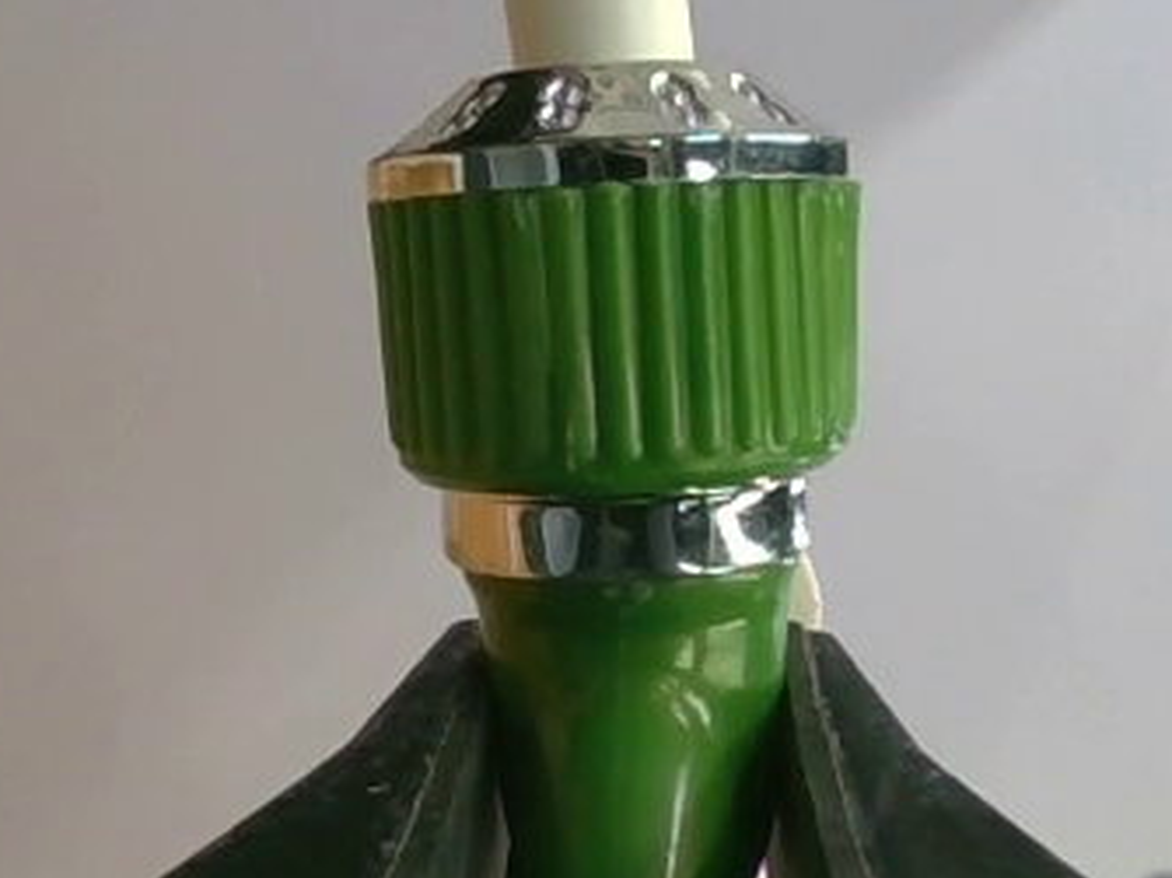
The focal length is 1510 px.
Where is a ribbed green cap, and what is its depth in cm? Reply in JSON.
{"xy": [610, 316], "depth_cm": 10.4}
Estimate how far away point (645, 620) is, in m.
0.111
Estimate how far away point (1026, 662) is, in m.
0.730
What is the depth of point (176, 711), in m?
0.702
